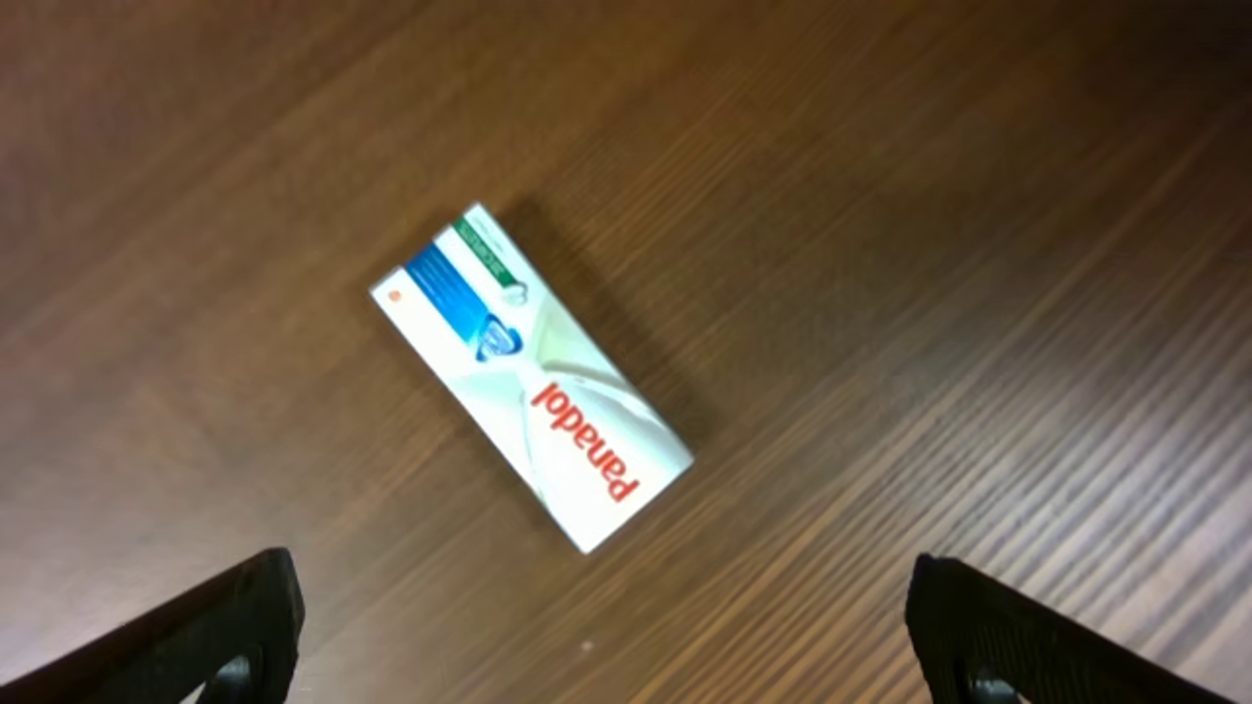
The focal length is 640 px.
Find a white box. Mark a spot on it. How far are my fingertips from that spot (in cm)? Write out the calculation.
Where the fingertips would meet: at (618, 582), depth ≈ 9.5 cm
White box: at (562, 413), depth ≈ 22.1 cm
Ahead = object depth − fingertip depth = 22.1 − 9.5 = 12.6 cm
Right of the fingertips ≈ -2.0 cm
Down from the fingertips ≈ -1.3 cm
Distance = √(ahead² + right² + down²) = √(12.6² + (-2.0)² + (-1.3)²) = 12.8 cm
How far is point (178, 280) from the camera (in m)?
0.247
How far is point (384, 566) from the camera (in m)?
0.241
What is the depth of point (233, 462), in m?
0.242
